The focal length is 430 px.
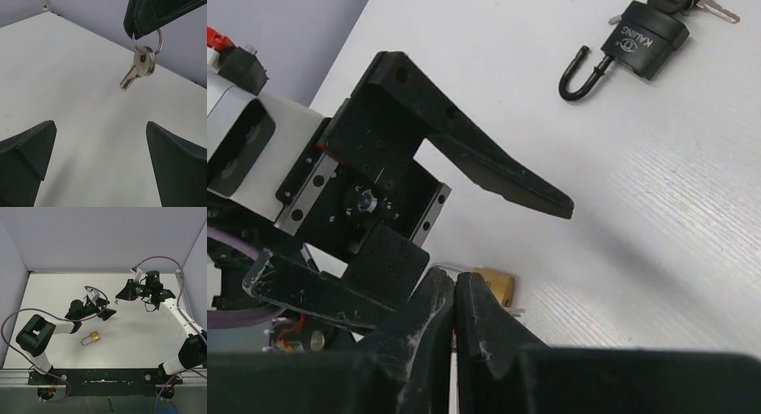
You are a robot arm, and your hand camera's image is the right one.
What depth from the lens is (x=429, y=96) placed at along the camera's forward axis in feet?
0.725

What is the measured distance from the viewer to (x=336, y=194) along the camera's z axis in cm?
22.4

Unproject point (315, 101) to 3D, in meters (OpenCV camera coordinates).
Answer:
(-0.285, -0.180, 0.725)

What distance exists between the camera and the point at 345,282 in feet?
0.704

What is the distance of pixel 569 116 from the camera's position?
1.401 ft

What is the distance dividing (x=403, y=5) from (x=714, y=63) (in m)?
0.440

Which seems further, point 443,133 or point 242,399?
point 443,133

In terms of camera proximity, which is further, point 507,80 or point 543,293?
point 507,80

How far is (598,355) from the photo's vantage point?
33mm

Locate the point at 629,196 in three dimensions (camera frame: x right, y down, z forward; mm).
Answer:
(124, -9, 376)

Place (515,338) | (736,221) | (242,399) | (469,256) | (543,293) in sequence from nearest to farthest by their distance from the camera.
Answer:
(242,399)
(515,338)
(736,221)
(543,293)
(469,256)

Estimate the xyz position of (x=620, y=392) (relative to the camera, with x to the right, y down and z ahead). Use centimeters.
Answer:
(1.0, 1.3, 3.1)

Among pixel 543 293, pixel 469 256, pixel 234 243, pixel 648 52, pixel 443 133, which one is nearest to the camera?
pixel 443 133

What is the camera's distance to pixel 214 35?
0.550ft

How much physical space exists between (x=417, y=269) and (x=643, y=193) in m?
0.212

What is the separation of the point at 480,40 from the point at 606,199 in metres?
0.259

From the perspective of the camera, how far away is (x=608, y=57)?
0.398 metres

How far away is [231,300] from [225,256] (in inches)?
4.54

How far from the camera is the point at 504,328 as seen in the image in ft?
0.286

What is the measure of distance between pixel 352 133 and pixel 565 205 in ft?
0.376

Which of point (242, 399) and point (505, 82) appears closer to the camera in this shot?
point (242, 399)

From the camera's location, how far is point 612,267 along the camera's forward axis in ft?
1.217

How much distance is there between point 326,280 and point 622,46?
316 millimetres
